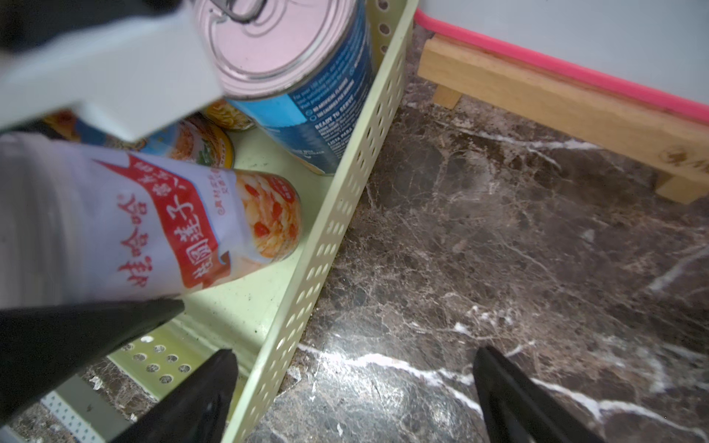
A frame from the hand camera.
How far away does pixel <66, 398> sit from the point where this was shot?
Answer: About 152 mm from the camera.
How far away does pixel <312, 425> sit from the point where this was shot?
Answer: About 200 mm from the camera.
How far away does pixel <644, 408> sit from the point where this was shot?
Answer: About 156 mm from the camera.
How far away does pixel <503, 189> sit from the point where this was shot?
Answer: About 184 mm from the camera.
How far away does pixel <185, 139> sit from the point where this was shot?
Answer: About 181 mm from the camera.
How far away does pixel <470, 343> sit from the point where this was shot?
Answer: About 180 mm from the camera.
